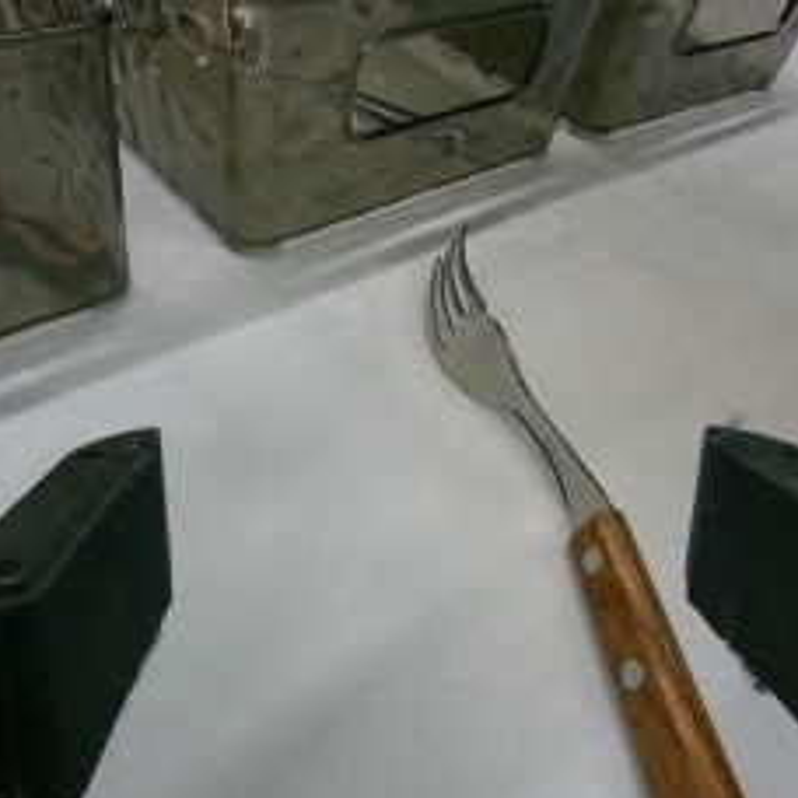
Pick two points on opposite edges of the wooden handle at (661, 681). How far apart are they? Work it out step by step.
Real size ≈ 1.4 cm
Edge pixels: (624, 697), (688, 670)
Size in pixels = sqrt((688 - 624)^2 + (697 - 670)^2) = 69 px
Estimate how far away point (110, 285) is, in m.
0.21
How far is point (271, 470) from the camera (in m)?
0.18
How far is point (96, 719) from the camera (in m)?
0.08
